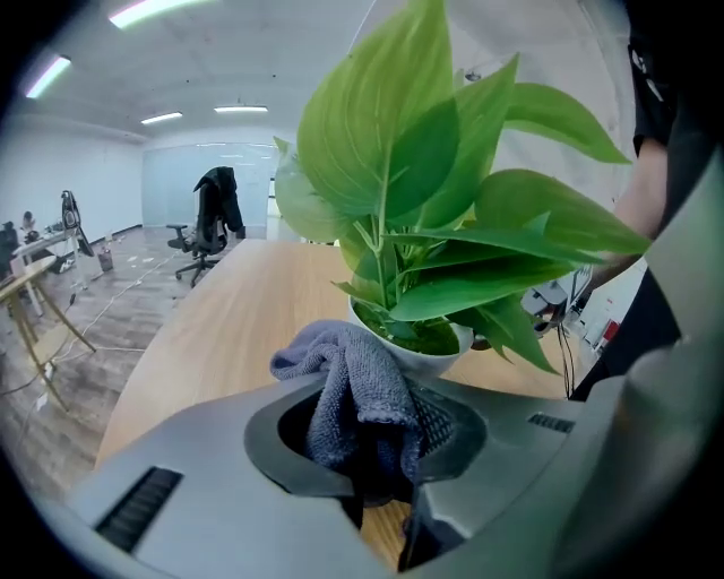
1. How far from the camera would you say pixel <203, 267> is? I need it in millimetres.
1533
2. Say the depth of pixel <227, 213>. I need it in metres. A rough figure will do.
1.37
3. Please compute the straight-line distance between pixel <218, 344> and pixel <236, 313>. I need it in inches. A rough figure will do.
3
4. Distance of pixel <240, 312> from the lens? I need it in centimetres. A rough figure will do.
24
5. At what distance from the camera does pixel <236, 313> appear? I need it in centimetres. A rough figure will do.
23
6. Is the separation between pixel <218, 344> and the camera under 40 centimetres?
yes
